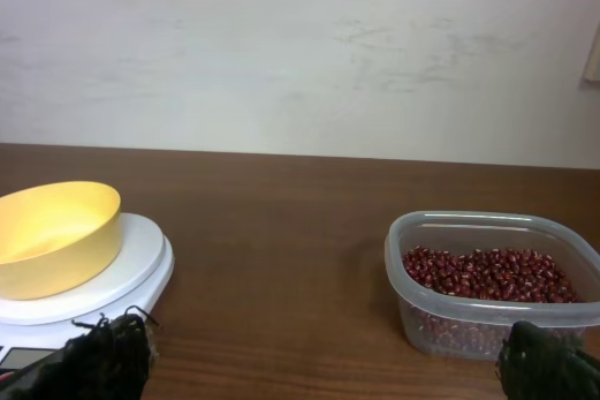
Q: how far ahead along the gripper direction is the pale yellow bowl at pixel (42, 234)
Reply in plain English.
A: In the pointing direction, the distance still to close between the jaws and the pale yellow bowl at pixel (42, 234) is 8.7 inches.
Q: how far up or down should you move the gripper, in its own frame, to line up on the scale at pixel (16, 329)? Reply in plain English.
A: For the arm to point straight at the scale at pixel (16, 329), its up/down shift in the end effector's frame is 5.1 inches down.
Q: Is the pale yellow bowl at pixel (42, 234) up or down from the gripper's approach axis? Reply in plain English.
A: In the gripper's own frame, the vertical direction toward the pale yellow bowl at pixel (42, 234) is down.
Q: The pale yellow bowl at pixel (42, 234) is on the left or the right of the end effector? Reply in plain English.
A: To bring the tool in line with the pale yellow bowl at pixel (42, 234), nudge it left.
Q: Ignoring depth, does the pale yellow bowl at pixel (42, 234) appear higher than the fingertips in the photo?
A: Yes.
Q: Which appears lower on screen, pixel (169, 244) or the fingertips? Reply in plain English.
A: In the photo, the fingertips appear lower than pixel (169, 244).
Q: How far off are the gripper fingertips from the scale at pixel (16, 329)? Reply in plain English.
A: Right now, the scale at pixel (16, 329) is 11.7 inches from the gripper tips.
